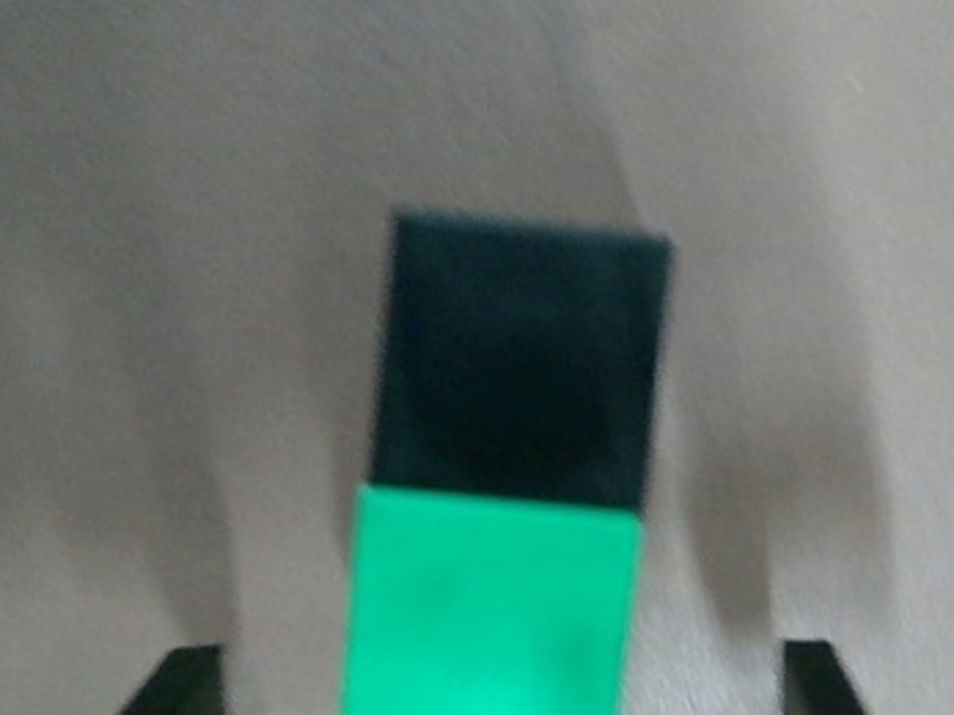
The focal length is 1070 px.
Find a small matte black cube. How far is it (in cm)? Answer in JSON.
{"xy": [520, 328], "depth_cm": 12.2}
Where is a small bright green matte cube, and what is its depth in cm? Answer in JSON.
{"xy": [490, 598], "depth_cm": 12.1}
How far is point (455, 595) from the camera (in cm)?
12.1
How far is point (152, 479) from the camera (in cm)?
16.2
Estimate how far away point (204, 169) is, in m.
0.160
